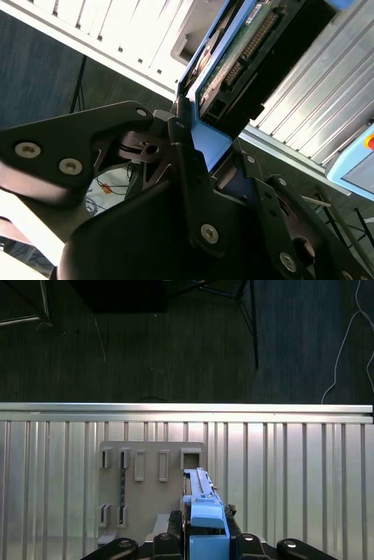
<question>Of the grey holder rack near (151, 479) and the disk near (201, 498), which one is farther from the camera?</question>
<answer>The grey holder rack</answer>
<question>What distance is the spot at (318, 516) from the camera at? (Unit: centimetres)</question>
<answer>Around 45.4 cm</answer>
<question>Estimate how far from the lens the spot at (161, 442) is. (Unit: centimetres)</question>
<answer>Around 44.8 cm</answer>
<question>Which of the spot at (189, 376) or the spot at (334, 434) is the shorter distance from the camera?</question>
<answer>The spot at (334, 434)</answer>
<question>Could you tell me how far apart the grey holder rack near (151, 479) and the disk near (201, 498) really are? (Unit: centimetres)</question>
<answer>Around 31.2 cm</answer>
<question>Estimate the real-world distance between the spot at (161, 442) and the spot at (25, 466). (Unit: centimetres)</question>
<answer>Around 27.2 cm</answer>
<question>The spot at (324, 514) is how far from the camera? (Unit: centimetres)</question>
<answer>Around 45.4 cm</answer>
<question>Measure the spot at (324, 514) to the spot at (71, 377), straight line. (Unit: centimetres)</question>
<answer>Around 128.3 cm</answer>
